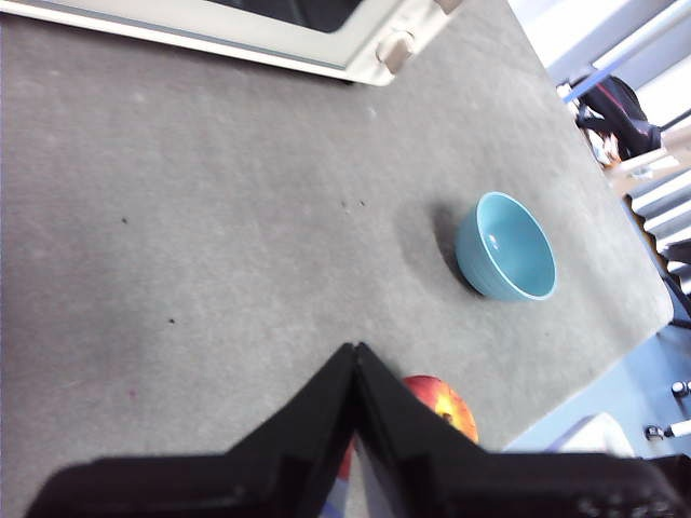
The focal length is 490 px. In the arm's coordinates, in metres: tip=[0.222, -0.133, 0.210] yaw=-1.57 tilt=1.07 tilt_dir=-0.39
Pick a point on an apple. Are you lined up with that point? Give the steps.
Apple: pixel (435, 393)
Spot straight below the gripper: (141, 490)
Gap right in the image ~ 0.171 m
Gap up in the image ~ 0.070 m
Image right, in the arm's axes = (cos(yaw), sin(yaw)) = (cos(-1.57), sin(-1.57)) = (0.001, -1.000)
Image up, in the arm's axes = (-sin(yaw), cos(yaw)) = (1.000, 0.001)
Move = gap right * image right + gap up * image up = 0.171 * (0.001, -1.000) + 0.070 * (1.000, 0.001) = (0.070, -0.171) m
Goal = tip + move = (0.222, -0.133) + (0.070, -0.171) = (0.292, -0.304) m
Distance to move = sqrt(0.070**2 + (-0.171)**2) = 0.185 m
Lined up (within 0.02 m)? 0.185 >= 0.02, so no
